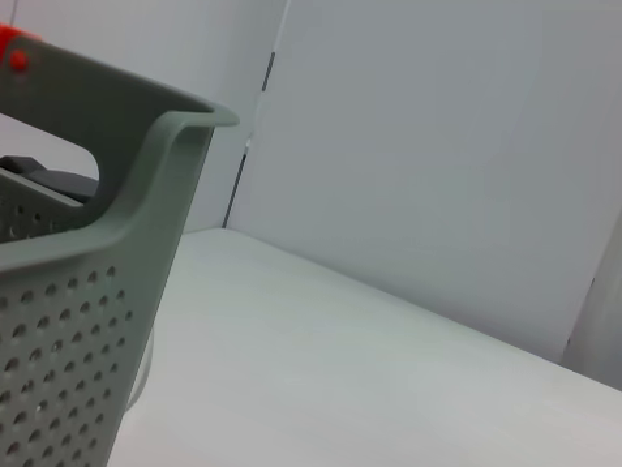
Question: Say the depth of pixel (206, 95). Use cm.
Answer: 76.0 centimetres

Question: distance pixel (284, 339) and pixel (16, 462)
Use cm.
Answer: 38.3 centimetres

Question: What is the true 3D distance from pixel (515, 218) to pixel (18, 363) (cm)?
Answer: 65.4 centimetres

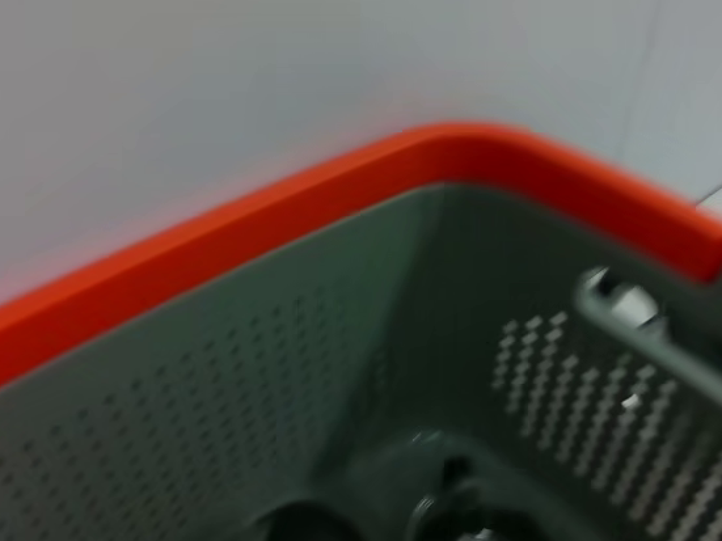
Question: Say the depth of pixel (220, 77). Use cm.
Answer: 25.0 centimetres

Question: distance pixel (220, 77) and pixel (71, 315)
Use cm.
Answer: 8.6 centimetres

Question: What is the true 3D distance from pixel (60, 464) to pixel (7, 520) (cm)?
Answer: 2.6 centimetres

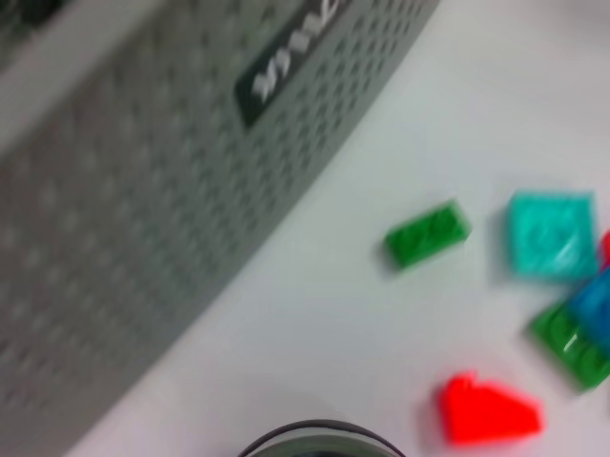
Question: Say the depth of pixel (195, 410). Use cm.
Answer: 22.5 centimetres

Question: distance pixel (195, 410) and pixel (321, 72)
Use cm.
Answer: 13.5 centimetres

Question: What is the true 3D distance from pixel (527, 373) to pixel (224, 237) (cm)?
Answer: 13.0 centimetres

